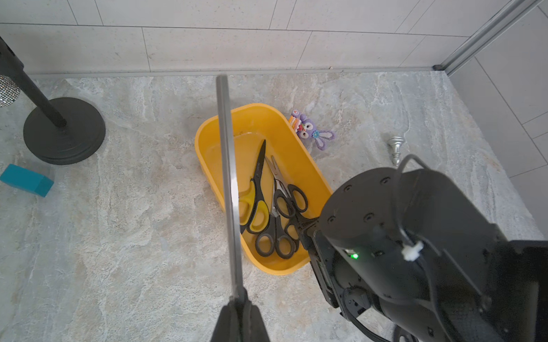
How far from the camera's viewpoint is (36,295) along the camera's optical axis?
9.81 inches

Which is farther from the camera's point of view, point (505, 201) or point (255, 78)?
point (505, 201)

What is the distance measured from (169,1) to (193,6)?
0.037 m

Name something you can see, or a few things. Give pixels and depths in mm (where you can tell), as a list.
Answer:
- yellow-handled scissors (256, 212): 376 mm
- storage box (205, 132)

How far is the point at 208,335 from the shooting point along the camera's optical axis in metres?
0.294

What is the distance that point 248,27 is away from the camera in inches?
17.16

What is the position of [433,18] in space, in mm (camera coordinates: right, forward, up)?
(334, 562, 305)

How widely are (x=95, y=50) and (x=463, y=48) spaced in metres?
0.846

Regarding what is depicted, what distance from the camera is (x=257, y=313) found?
83mm

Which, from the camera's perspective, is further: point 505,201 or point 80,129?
point 505,201

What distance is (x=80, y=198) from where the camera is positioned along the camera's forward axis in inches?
12.01

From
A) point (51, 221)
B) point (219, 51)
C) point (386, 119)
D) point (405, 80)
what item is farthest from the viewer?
point (405, 80)

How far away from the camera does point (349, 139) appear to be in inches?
19.61

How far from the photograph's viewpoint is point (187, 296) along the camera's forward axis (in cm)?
30.3

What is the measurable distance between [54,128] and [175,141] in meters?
0.176

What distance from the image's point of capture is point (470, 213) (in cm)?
14.4

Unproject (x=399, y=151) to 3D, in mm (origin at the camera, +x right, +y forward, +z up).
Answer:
(254, 522, 36)

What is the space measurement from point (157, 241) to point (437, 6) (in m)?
0.679
